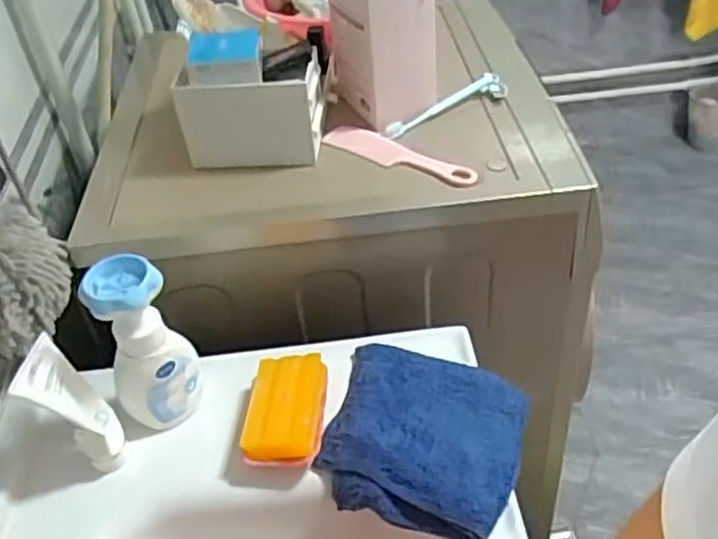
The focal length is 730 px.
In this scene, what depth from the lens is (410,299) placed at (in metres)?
0.938

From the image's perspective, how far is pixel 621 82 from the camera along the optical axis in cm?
230.8

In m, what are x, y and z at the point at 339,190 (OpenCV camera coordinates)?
(-0.023, -0.093, 0.854)

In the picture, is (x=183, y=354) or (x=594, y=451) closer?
(x=183, y=354)

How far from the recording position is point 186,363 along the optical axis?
0.752m

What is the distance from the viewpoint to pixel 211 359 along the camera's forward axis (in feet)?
2.678

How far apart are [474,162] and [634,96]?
5.556 ft

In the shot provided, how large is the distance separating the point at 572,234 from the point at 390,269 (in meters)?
0.222

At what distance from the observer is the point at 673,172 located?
8.121 feet

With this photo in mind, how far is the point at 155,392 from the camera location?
2.360ft

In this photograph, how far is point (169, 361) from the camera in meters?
0.721

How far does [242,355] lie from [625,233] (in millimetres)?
1741

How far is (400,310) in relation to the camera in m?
0.952

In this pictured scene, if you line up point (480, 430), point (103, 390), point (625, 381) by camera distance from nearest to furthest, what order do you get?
1. point (480, 430)
2. point (103, 390)
3. point (625, 381)

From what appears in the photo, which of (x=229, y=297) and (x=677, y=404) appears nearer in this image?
(x=229, y=297)

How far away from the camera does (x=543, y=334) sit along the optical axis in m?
0.991

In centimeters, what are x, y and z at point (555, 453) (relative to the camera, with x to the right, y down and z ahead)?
(31.8, 29.8, 117.6)

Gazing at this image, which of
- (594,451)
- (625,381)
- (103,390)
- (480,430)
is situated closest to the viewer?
(480,430)

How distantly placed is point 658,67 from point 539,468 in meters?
1.614

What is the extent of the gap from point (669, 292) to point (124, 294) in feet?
5.997

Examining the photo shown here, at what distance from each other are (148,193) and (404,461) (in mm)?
437

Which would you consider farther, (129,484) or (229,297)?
(229,297)

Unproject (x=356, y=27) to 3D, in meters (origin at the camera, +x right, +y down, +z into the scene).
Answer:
(-0.003, -0.292, 0.876)
